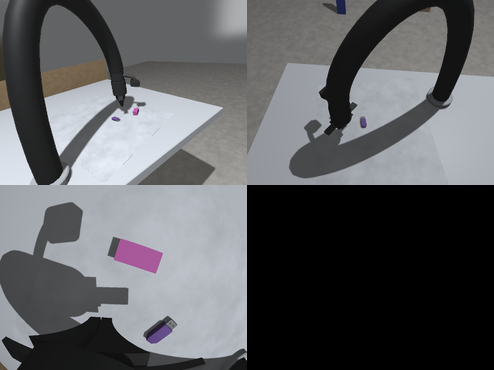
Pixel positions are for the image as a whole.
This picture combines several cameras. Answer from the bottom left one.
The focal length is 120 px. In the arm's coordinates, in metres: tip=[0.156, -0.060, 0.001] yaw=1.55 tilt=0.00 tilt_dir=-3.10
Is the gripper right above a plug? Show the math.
Plug: pixel (160, 331)
Going straight down, the gripper lands at: (106, 305)
Offset right in the picture ~ 0.063 m
Offset up in the picture ~ -0.030 m
Picture right, in the arm's axes = (cos(yaw), sin(yaw)) = (cos(1.55), sin(1.55)) = (0.021, 1.000)
Picture up, in the arm's axes = (-sin(yaw), cos(yaw)) = (-1.000, 0.021)
Move = offset right * picture right + offset up * picture up = 0.063 * (0.021, 1.000) + (-0.030) * (-1.000, 0.021) = (0.031, 0.062) m
Goal = tip + move = (0.156, -0.060) + (0.031, 0.062) = (0.187, 0.002) m
Length of the move = sqrt(0.031**2 + 0.062**2) = 0.069 m
Lined up (within 0.02 m)? 0.069 >= 0.02, so no
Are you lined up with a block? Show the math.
Block: pixel (138, 256)
Going straight down, the gripper lands at: (106, 305)
Offset right in the picture ~ 0.031 m
Offset up in the picture ~ 0.056 m
Picture right, in the arm's axes = (cos(yaw), sin(yaw)) = (cos(1.55), sin(1.55)) = (0.021, 1.000)
Picture up, in the arm's axes = (-sin(yaw), cos(yaw)) = (-1.000, 0.021)
Move = offset right * picture right + offset up * picture up = 0.031 * (0.021, 1.000) + 0.056 * (-1.000, 0.021) = (-0.055, 0.032) m
Goal = tip + move = (0.156, -0.060) + (-0.055, 0.032) = (0.101, -0.028) m
Length of the move = sqrt((-0.055)**2 + 0.032**2) = 0.064 m
Lined up (within 0.02 m)? 0.064 >= 0.02, so no
